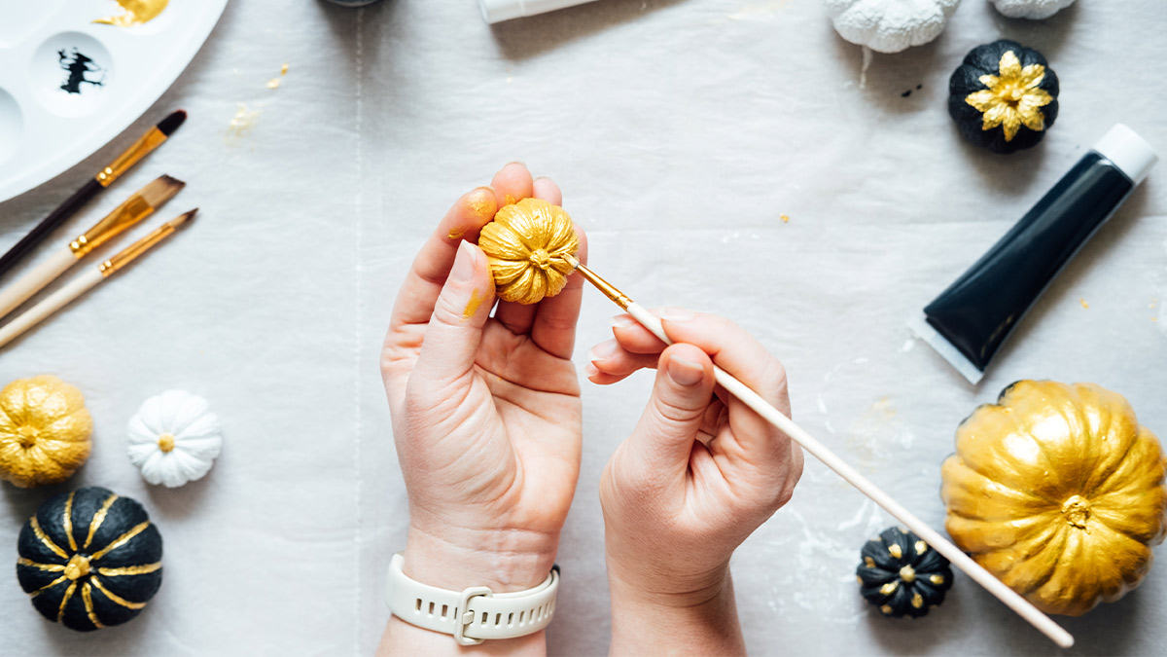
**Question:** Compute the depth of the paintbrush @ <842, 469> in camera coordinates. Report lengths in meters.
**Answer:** Approximately 0.324 m

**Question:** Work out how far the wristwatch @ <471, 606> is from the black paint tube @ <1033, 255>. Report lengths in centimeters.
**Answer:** Approximately 26.9 cm

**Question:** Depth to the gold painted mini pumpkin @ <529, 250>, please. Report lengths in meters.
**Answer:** Approximately 0.350 m

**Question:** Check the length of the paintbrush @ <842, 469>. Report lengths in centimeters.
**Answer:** Approximately 19.6 cm

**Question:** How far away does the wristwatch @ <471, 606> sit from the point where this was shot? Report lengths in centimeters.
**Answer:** Approximately 37.3 cm

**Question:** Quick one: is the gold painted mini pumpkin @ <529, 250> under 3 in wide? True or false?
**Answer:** True

